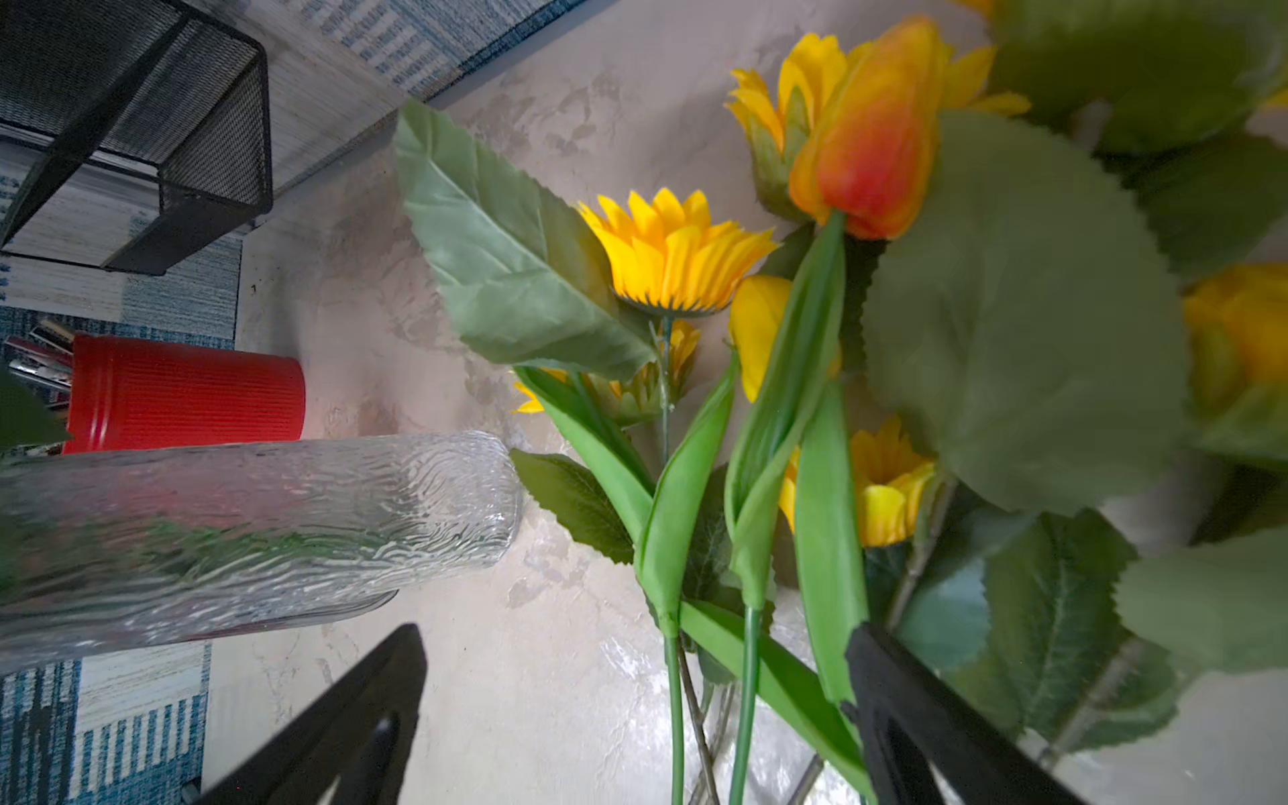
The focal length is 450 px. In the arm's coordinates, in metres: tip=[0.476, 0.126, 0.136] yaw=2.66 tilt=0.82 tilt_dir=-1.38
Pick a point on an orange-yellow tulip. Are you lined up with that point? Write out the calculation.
Orange-yellow tulip: pixel (871, 133)
Spot straight below the gripper: (751, 588)
Offset right in the picture ≈ 0.046 m
Offset up in the picture ≈ 0.110 m
Picture right, in the arm's axes = (cos(yaw), sin(yaw)) = (cos(2.66), sin(2.66)) = (-0.886, 0.463)
Picture up, in the arm's axes = (-sin(yaw), cos(yaw)) = (-0.463, -0.886)
Move = offset right · picture right + offset up · picture up = 0.046 · (-0.886, 0.463) + 0.110 · (-0.463, -0.886) = (-0.092, -0.076) m
New position = tip + move = (0.476, 0.126) + (-0.092, -0.076) = (0.384, 0.050) m
Length of the move = √((-0.092)² + (-0.076)²) = 0.119 m
Lined up (within 0.02 m)? 0.119 ≥ 0.02, so no
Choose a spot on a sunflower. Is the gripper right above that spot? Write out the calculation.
Sunflower: pixel (676, 250)
Spot straight below the gripper: (751, 588)
Offset right in the picture ≈ -0.010 m
Offset up in the picture ≈ 0.100 m
Picture right, in the arm's axes = (cos(yaw), sin(yaw)) = (cos(2.66), sin(2.66)) = (-0.886, 0.463)
Picture up, in the arm's axes = (-sin(yaw), cos(yaw)) = (-0.463, -0.886)
Move = offset right · picture right + offset up · picture up = -0.010 · (-0.886, 0.463) + 0.100 · (-0.463, -0.886) = (-0.037, -0.093) m
New position = tip + move = (0.476, 0.126) + (-0.037, -0.093) = (0.439, 0.033) m
Length of the move = √((-0.037)² + (-0.093)²) = 0.100 m
Lined up (within 0.02 m)? 0.100 ≥ 0.02, so no
